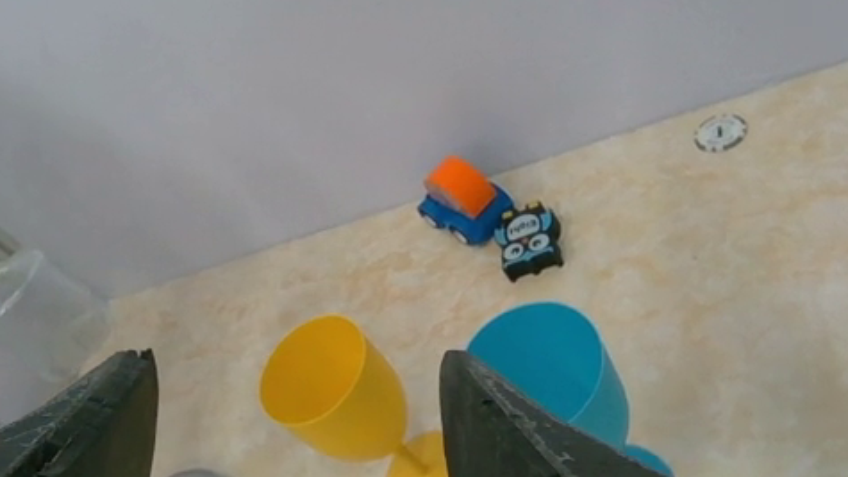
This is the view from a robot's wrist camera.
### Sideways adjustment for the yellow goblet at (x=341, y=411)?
2.2 cm to the right

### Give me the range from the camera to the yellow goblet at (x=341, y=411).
47.6 cm

